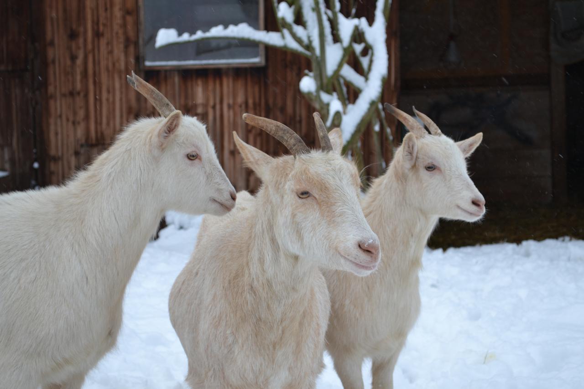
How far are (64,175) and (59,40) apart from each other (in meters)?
2.20

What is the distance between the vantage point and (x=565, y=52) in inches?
438

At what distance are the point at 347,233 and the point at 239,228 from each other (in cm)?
99

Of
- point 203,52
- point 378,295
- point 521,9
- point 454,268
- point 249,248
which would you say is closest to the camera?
point 249,248

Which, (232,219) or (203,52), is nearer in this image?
(232,219)

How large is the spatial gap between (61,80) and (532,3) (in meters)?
9.31

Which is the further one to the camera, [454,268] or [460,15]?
[460,15]

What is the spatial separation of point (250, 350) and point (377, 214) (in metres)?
1.53

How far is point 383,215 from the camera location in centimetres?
391

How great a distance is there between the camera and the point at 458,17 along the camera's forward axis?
39.5 ft

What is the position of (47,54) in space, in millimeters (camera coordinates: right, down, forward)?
(-4006, -2304, 9266)

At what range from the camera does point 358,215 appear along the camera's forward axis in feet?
8.84

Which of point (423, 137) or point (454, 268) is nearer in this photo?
point (423, 137)

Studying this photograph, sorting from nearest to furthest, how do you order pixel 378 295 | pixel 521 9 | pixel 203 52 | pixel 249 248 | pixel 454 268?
pixel 249 248 → pixel 378 295 → pixel 454 268 → pixel 203 52 → pixel 521 9

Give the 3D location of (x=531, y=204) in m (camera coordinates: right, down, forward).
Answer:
(4.90, 0.21, 11.54)

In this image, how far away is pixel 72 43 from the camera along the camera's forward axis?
918 cm

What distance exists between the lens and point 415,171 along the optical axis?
12.8ft

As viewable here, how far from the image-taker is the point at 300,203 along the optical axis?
9.12 feet

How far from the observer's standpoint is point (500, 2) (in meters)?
11.2

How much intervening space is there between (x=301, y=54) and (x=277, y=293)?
5.41m

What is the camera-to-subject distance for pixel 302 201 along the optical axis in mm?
2777

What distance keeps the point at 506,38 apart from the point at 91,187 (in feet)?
33.3

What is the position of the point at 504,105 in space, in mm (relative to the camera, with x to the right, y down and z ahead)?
(4563, -1921, 12141)
